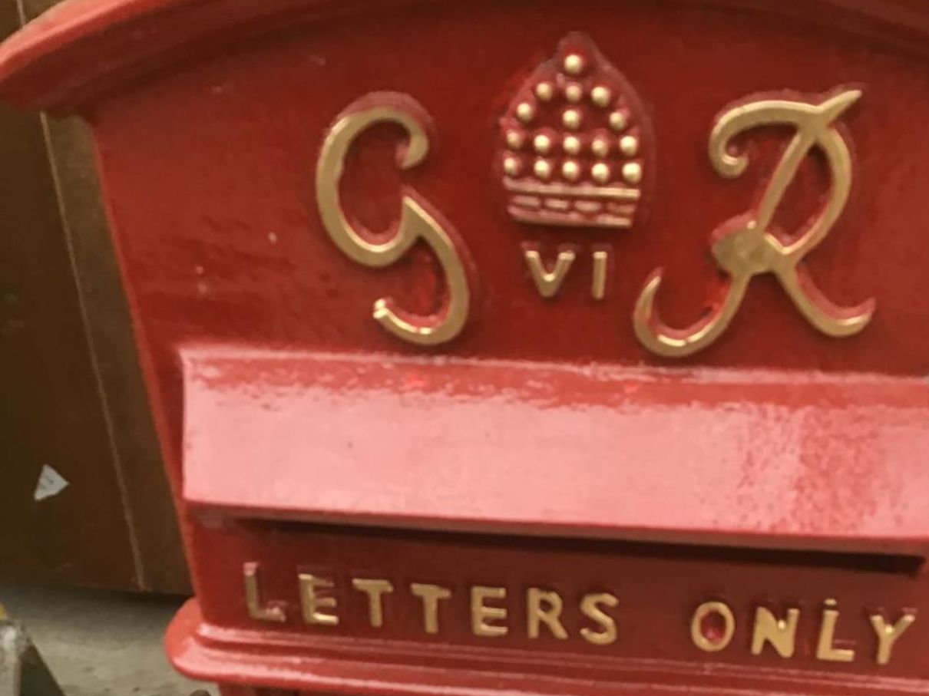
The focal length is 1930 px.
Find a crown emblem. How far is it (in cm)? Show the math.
Position in the image: (573, 142)
Edge pixels: (572, 226), (576, 33)
Apparent span = √((576 − 572)² + (226 − 33)²) = 193 px
Real span ≈ 6.3 cm
Distance from the camera = focal length × real span / apparent span = 1930 × 6.3 / 193 = 63.0 cm
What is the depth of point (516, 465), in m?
0.67
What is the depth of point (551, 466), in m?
0.67
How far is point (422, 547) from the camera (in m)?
0.72
